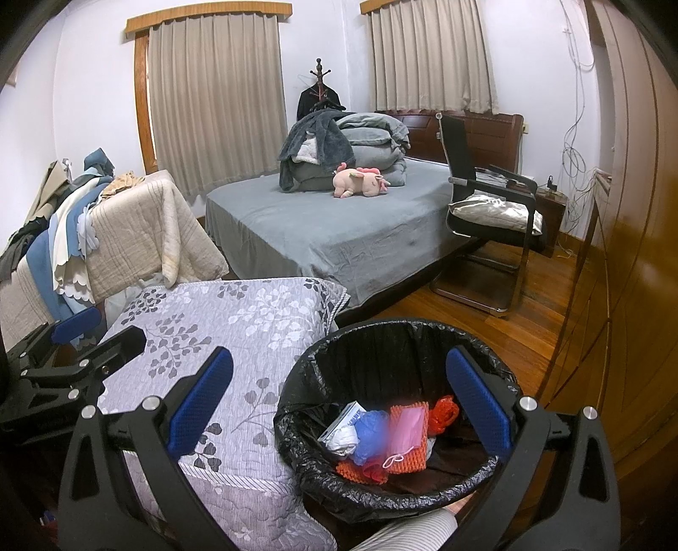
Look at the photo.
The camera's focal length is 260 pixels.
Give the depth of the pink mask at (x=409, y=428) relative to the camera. roughly 13.7 in
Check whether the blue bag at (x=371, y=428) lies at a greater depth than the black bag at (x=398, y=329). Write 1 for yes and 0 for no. 0
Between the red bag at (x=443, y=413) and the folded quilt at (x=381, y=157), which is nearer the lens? the red bag
